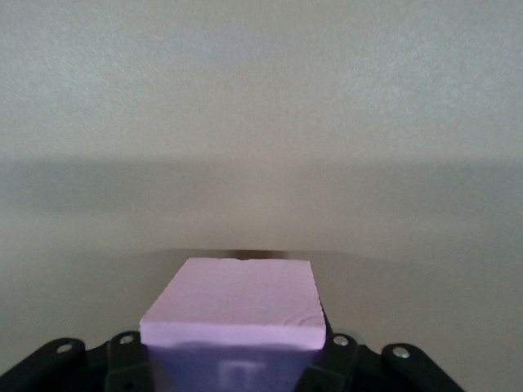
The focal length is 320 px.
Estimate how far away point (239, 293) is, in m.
0.123
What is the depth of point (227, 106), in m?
0.167
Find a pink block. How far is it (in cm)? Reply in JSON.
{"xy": [234, 324], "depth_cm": 10.3}
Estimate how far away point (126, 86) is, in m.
0.166
